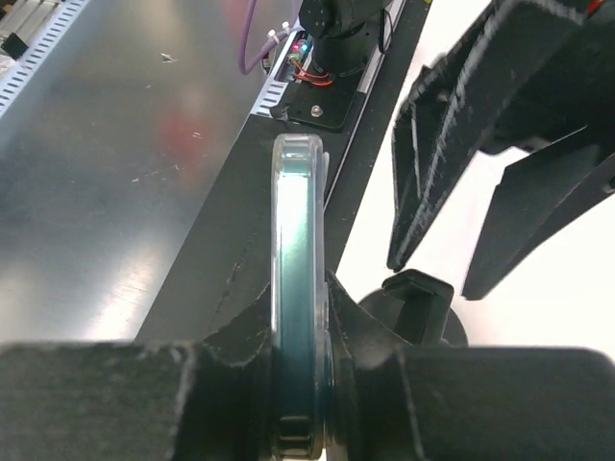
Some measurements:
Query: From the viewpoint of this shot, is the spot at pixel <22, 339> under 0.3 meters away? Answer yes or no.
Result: No
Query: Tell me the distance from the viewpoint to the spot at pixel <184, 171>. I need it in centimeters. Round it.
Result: Approximately 44 centimeters.
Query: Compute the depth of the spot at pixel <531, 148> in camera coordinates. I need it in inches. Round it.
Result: Roughly 7 inches from the viewpoint.
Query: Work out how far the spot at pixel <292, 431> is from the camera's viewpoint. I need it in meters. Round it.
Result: It's about 0.08 meters away.
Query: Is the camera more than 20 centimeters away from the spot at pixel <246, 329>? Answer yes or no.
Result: No
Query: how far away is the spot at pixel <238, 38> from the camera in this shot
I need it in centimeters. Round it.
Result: Roughly 51 centimeters from the viewpoint.
